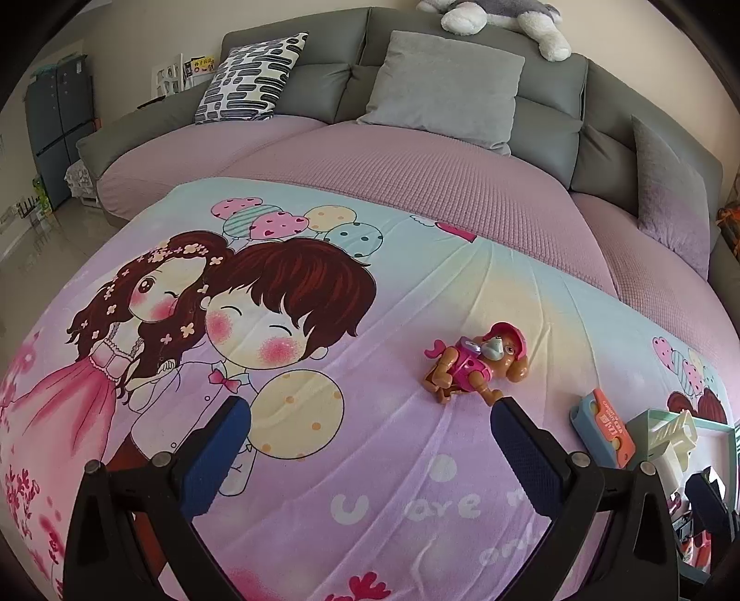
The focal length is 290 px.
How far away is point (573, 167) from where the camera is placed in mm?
620

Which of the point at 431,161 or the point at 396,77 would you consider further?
the point at 396,77

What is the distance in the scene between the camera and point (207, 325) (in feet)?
0.67

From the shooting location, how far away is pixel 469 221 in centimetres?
35.4

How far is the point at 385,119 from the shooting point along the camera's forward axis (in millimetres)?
601

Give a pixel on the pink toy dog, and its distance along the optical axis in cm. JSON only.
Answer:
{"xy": [476, 363], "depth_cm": 17.6}

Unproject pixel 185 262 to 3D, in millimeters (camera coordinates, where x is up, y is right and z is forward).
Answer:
(56, -184, 239)

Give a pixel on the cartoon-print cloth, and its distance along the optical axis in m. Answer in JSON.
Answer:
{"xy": [379, 518], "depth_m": 0.135}

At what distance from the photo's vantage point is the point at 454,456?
16.0 cm

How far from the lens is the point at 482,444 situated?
16.5 cm

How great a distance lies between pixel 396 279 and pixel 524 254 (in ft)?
0.60

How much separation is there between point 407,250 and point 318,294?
0.343ft

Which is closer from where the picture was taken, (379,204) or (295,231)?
(295,231)

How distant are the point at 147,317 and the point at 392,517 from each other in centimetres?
25.1

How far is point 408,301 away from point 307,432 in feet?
0.43

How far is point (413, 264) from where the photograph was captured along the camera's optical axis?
10.39 inches

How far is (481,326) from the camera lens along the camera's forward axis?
0.733 ft

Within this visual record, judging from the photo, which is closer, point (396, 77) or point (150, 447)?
point (150, 447)

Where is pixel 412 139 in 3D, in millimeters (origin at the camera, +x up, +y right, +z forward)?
(403, 98, 544)
